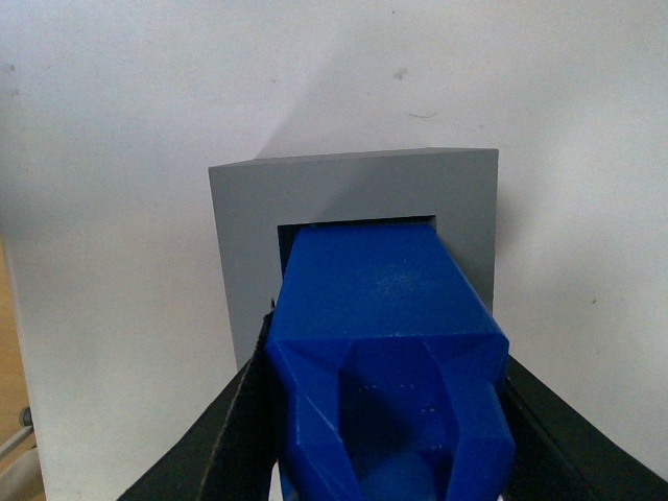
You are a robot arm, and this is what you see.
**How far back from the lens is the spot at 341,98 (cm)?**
19.9

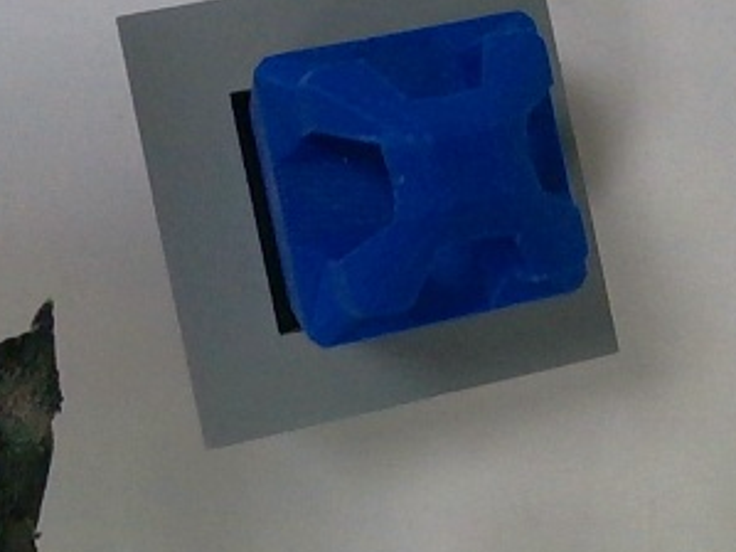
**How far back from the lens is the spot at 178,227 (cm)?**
19.0

